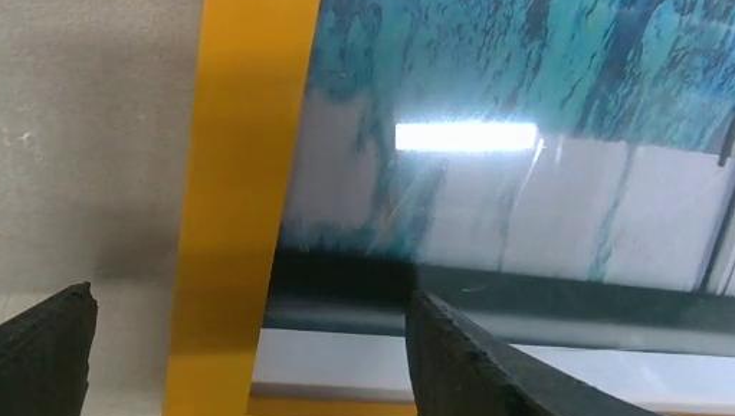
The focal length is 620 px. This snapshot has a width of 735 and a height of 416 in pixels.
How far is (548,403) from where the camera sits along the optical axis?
85 millimetres

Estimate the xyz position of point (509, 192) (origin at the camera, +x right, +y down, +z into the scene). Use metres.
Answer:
(0.033, -0.004, 0.152)

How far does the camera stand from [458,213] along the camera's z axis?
15.2 cm

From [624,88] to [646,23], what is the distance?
0.014 metres

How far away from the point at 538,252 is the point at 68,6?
123 millimetres

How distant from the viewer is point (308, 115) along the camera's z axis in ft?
0.436

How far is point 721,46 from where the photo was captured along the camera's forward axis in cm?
14.4

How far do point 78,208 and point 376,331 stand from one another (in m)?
0.081

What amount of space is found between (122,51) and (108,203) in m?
0.036

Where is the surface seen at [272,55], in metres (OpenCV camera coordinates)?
(-0.019, -0.029, 0.118)

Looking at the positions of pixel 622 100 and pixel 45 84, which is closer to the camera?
pixel 45 84

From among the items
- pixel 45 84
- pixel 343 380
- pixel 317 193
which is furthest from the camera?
pixel 343 380

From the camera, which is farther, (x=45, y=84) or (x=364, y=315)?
(x=364, y=315)

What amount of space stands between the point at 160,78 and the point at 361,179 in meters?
0.050

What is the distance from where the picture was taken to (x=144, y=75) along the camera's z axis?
12.5 cm

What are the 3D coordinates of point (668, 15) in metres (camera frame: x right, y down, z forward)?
(0.062, -0.041, 0.138)

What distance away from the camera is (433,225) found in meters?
0.152

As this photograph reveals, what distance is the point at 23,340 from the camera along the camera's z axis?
9.8cm

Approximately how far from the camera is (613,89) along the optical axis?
0.473ft

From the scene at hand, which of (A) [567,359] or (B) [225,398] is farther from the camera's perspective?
(A) [567,359]

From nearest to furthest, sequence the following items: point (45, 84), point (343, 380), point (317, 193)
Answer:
point (45, 84) < point (317, 193) < point (343, 380)

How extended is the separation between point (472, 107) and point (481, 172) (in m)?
0.016

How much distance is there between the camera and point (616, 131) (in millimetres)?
150
